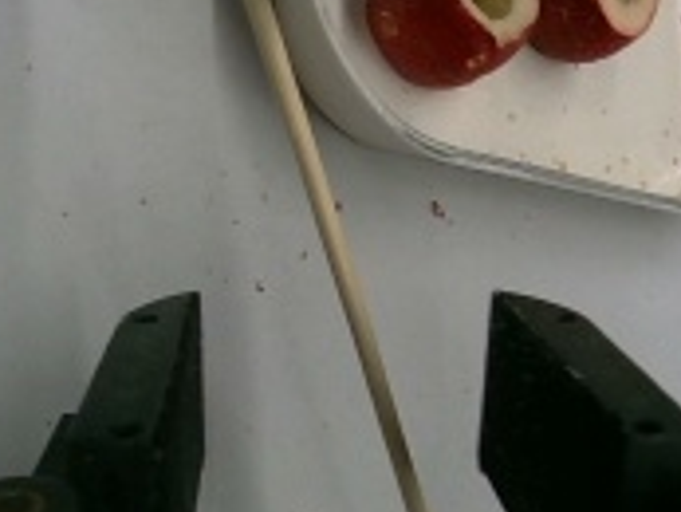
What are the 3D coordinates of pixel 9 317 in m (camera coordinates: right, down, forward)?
(-0.045, 0.008, 0.112)

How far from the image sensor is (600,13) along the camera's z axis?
0.177m

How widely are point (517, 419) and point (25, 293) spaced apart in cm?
6.8

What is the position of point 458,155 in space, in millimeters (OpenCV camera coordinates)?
(19, -16, 146)

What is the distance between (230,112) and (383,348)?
5.0cm

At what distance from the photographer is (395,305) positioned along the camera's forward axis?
15.8 cm

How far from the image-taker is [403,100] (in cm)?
16.5

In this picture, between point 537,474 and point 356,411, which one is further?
point 356,411

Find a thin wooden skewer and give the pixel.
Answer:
(336, 257)

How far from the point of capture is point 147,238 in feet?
0.419

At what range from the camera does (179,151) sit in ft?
0.440

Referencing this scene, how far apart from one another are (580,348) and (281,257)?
0.072 metres

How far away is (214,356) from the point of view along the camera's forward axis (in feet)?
0.433

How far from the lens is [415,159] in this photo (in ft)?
0.552

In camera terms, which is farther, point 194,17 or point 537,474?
point 194,17

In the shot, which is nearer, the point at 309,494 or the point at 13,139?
the point at 13,139

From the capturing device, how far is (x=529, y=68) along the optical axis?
0.191m

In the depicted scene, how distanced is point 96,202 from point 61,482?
6.5 cm
